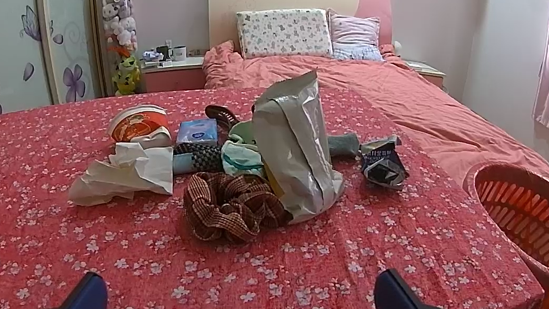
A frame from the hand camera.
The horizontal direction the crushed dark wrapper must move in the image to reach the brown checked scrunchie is left.
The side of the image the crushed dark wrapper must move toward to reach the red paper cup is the left.
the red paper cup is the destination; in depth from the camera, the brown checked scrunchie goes farther
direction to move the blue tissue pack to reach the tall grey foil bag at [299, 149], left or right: right
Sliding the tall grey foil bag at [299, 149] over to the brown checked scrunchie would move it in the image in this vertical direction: down.
